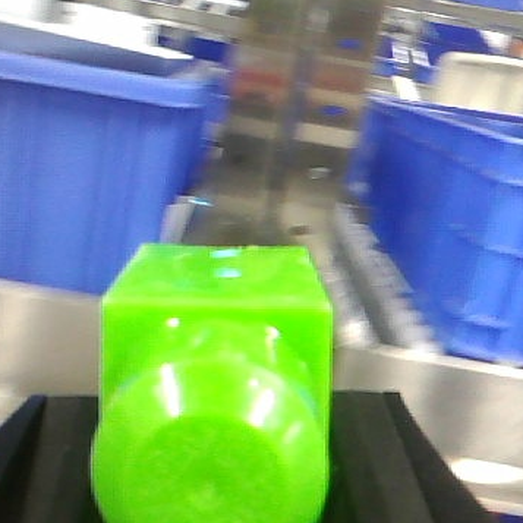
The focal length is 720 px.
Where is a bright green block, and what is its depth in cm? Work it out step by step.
Pixel: (210, 459)
Opposite edges: (99, 431), (327, 436)
Size in pixels = √((327 − 99)² + (436 − 431)²) = 228 px
True size ≈ 2.9 cm
Depth = focal length × true size / size in pixels = 720 × 2.9 / 228 = 9.2 cm
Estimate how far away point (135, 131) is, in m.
0.470
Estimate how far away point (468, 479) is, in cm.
49.6
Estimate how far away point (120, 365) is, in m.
0.097
